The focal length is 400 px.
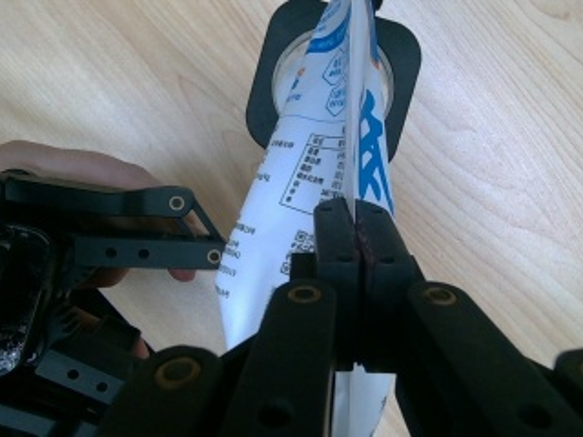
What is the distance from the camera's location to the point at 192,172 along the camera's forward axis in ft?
0.893

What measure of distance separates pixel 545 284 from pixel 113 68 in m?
0.330

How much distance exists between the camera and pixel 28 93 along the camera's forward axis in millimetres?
274

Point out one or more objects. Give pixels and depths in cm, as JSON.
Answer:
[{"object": "black-rimmed round container", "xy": [403, 59], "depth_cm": 18.0}]

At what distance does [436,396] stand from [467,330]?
11 mm

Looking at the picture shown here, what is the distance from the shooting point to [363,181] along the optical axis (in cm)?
12.6

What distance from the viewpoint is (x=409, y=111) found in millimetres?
261

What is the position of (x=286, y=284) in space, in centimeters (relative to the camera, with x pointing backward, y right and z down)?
(-7.6, -0.1, 1.3)

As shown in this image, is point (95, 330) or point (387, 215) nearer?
point (387, 215)

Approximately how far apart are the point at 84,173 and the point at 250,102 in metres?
0.079

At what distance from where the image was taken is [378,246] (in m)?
0.084

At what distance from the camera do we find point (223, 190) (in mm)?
272

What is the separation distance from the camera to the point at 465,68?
0.257 m

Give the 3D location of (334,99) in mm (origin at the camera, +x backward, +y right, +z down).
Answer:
(-141, 16, -43)

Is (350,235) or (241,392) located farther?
(350,235)

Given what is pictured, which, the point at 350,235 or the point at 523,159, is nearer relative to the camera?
the point at 350,235

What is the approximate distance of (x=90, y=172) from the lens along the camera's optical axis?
0.178m

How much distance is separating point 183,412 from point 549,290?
0.290 meters
